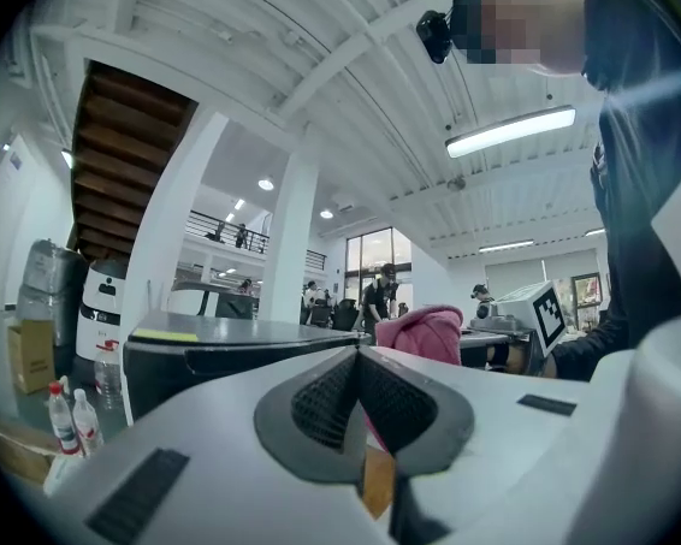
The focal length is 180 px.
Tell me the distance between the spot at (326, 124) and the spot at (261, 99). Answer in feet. about 2.1 ft
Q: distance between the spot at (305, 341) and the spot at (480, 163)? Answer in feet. about 8.2 ft
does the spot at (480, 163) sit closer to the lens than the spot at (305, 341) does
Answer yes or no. no
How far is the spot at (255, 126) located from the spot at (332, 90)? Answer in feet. about 2.4 ft
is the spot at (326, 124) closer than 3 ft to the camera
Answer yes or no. no
